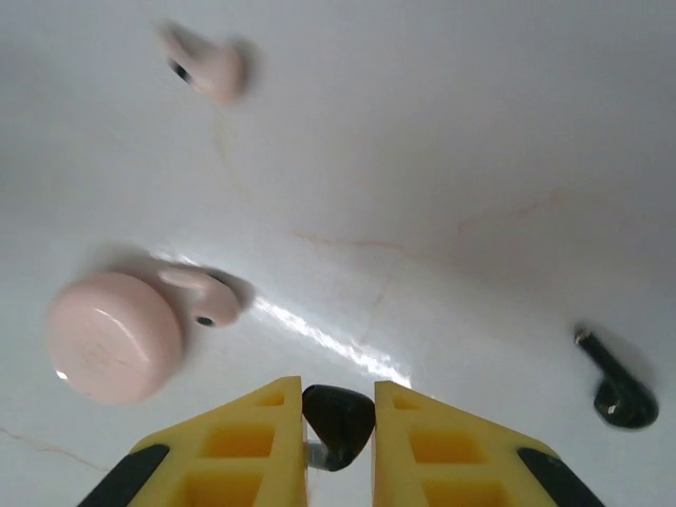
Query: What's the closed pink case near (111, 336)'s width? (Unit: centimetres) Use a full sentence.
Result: To fit around the closed pink case near (111, 336), the fingers should spread 4.8cm.
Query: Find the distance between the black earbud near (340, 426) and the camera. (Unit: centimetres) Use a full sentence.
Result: The camera is separated from the black earbud near (340, 426) by 8.2cm.
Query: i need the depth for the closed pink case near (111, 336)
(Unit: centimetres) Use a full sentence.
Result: The z-distance from the camera to the closed pink case near (111, 336) is 13.9cm.
